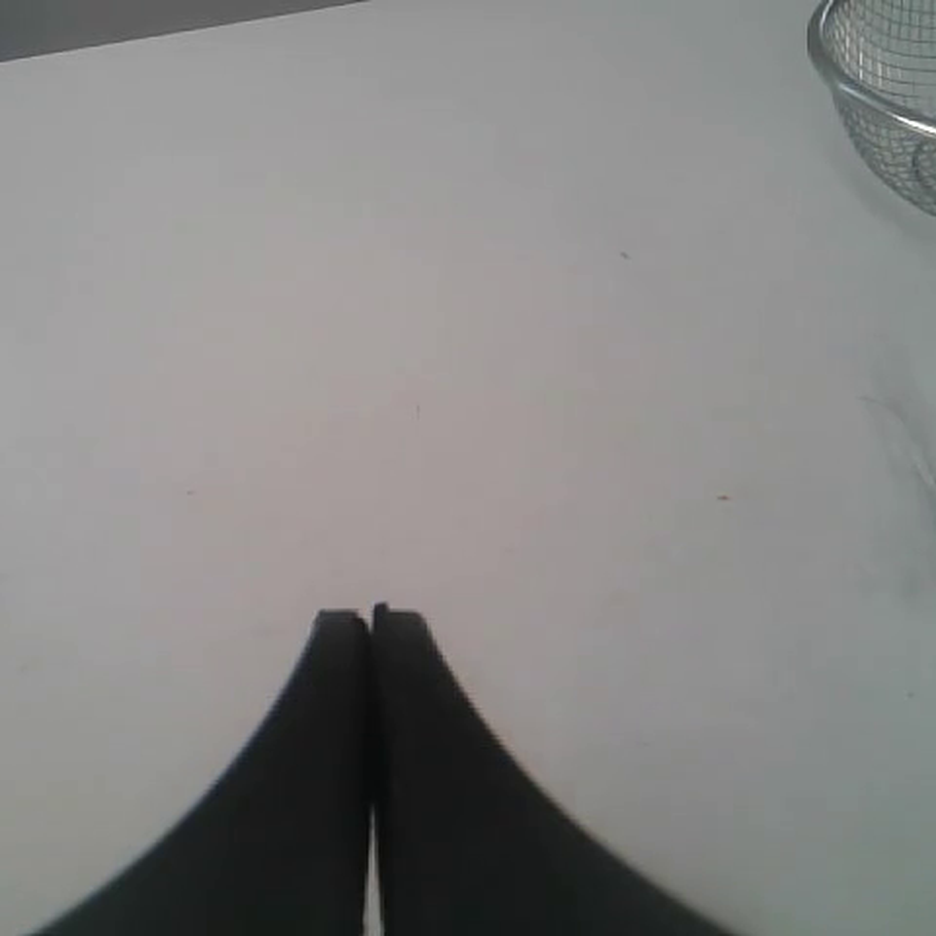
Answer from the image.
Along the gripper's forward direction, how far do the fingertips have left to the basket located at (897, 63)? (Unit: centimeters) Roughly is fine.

The basket is 35 cm ahead.

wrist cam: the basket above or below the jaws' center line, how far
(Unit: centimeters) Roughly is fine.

Looks like 7 cm up.

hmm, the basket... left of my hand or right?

Right, that's it.

